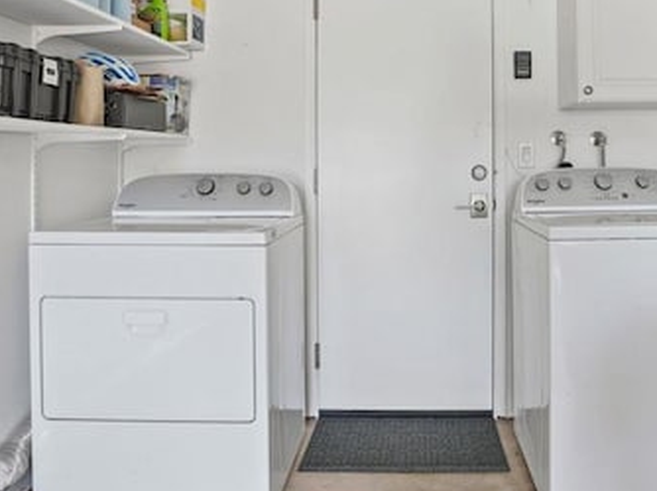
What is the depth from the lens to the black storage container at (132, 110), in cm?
199.5
